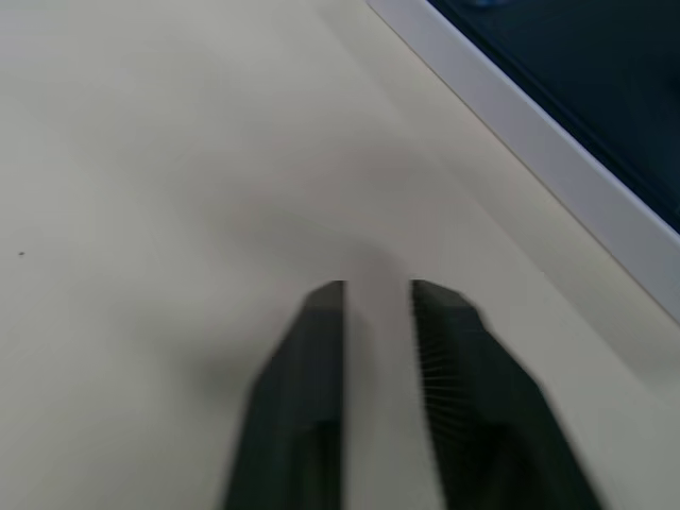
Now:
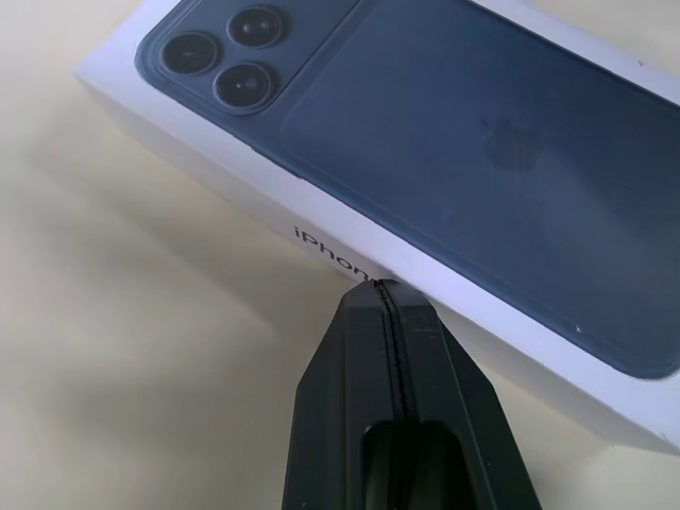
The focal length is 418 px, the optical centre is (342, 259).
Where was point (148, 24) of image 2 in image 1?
out of view
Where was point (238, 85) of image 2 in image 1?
out of view
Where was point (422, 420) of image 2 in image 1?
on the gripper
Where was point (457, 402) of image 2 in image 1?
on the gripper
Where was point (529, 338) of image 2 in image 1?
out of view
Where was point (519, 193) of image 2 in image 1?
out of view
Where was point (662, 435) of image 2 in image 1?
out of view
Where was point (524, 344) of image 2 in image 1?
out of view
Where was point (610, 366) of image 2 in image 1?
out of view
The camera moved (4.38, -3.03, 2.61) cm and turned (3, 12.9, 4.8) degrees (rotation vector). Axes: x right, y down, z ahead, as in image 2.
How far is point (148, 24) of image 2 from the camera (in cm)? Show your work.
Match in image 1: out of view, so can't triangulate
Depth: about 10.1 cm
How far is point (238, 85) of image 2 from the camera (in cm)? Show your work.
Match in image 1: out of view, so can't triangulate
Depth: about 9.7 cm
